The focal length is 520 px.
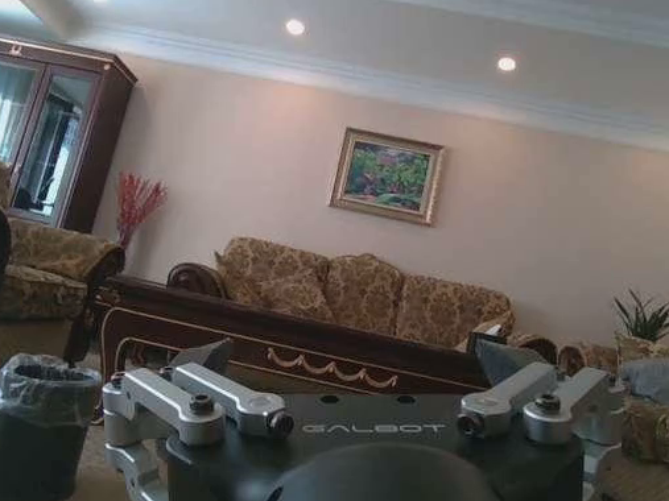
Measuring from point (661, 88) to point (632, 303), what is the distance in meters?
1.56

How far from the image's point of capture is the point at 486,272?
3.92m

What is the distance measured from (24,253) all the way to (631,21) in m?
3.65

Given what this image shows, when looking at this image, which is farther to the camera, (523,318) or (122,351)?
(523,318)

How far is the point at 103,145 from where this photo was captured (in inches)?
156.09

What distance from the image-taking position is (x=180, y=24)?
4.07 meters

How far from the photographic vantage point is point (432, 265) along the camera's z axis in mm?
3950

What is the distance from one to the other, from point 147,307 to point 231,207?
227.8 cm

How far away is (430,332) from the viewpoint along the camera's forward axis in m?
3.50

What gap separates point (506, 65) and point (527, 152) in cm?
73.2

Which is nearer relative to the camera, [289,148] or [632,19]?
[632,19]

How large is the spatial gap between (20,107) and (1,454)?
3.53 meters

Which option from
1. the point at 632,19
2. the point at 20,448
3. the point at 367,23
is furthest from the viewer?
the point at 367,23

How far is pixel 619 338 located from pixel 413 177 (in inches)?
76.12

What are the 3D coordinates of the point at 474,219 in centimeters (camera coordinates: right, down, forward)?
(107.5, -24.1, 398.2)

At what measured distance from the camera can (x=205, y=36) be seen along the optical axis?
415.8 centimetres

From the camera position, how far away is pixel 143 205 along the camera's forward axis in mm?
3977

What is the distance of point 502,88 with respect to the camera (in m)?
4.03

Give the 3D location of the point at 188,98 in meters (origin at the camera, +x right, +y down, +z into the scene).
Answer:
(-1.204, -1.256, 4.194)

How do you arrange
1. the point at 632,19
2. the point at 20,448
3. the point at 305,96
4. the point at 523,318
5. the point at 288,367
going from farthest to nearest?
the point at 305,96
the point at 523,318
the point at 632,19
the point at 288,367
the point at 20,448

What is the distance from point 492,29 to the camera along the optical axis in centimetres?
329.8

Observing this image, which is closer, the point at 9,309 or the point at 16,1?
the point at 9,309

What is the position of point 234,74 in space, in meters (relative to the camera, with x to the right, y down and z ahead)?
(-0.828, -1.458, 4.209)
